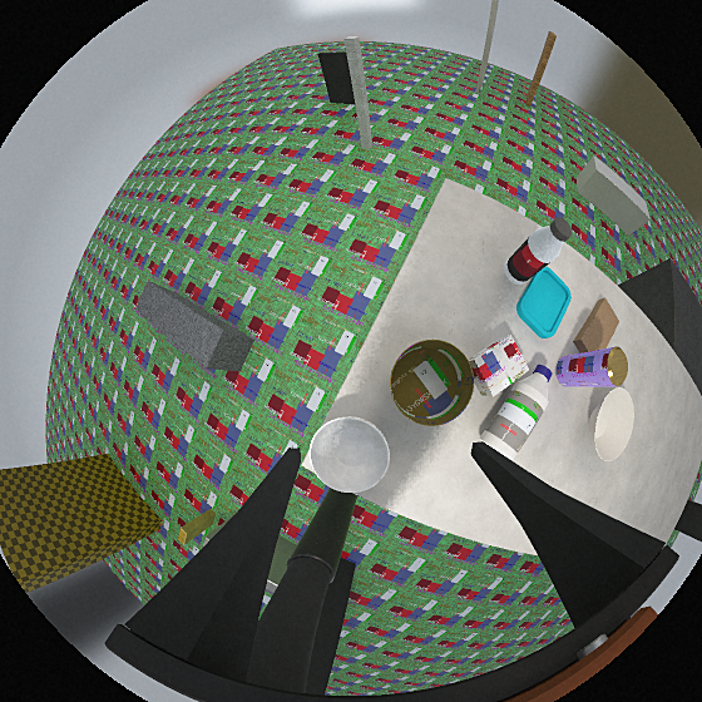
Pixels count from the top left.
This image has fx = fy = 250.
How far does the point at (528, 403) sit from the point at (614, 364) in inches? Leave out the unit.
5.5
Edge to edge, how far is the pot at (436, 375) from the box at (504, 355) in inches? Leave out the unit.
0.6
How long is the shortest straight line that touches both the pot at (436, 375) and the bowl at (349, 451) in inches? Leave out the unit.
1.5
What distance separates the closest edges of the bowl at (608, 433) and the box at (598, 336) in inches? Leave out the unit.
2.2
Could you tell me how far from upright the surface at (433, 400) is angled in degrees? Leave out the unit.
90
